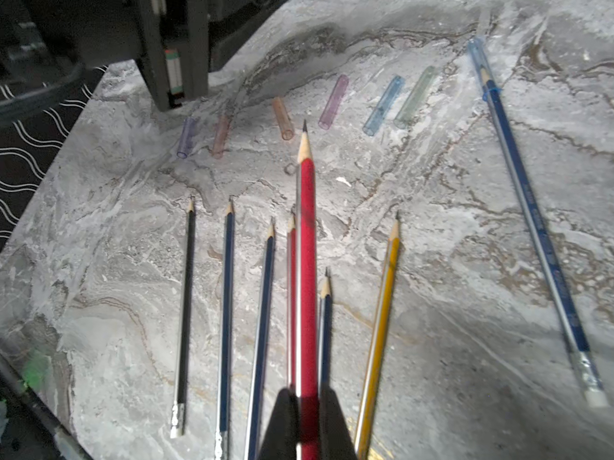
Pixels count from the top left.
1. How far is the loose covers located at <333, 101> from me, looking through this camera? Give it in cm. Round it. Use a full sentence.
Measured from the camera, the loose covers located at <333, 101> is 26 centimetres away.
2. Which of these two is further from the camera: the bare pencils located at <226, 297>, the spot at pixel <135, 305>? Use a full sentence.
Between the bare pencils located at <226, 297> and the spot at pixel <135, 305>, the one lying at greater depth is the spot at pixel <135, 305>.
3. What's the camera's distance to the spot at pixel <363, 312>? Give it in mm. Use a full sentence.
Measured from the camera, the spot at pixel <363, 312> is 189 millimetres away.
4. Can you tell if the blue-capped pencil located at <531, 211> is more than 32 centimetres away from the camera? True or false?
False.
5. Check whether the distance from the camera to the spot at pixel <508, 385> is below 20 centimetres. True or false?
True.
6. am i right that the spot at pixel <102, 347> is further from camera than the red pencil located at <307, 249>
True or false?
True.
